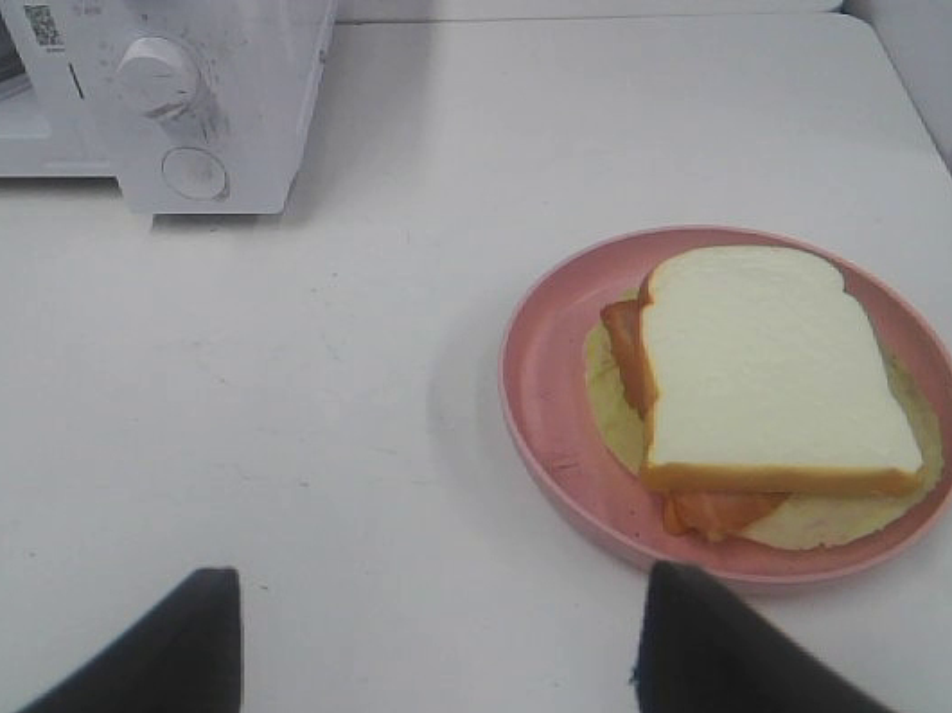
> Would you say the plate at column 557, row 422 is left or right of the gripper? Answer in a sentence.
Relative to the gripper, the plate at column 557, row 422 is on the right.
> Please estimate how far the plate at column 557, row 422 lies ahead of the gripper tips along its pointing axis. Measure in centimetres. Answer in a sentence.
The forward offset of the plate at column 557, row 422 from the gripper's fingertips along the gripper's pointing direction is 29.3 centimetres.
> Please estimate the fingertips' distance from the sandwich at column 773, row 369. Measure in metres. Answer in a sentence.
The separation between the fingertips and the sandwich at column 773, row 369 measures 0.305 metres.
